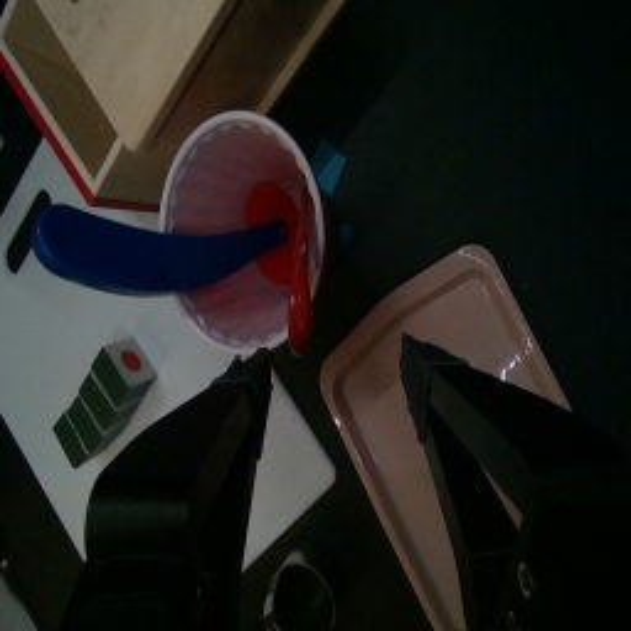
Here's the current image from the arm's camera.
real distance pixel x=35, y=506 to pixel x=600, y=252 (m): 0.54
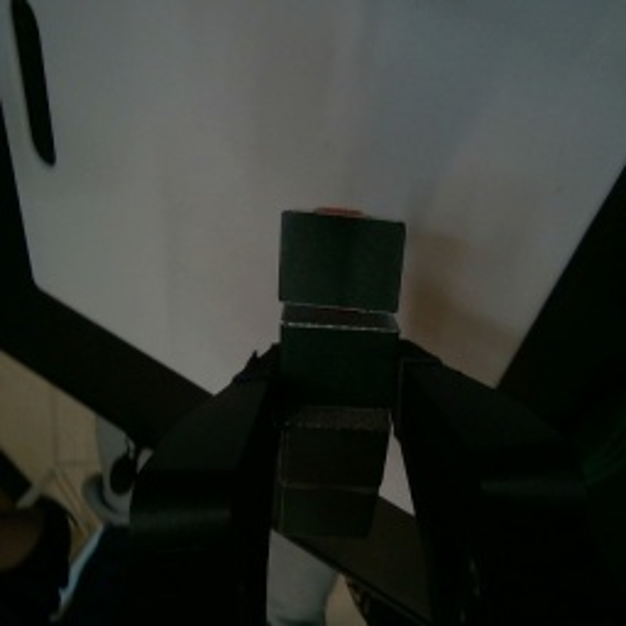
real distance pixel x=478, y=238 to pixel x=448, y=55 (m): 0.07
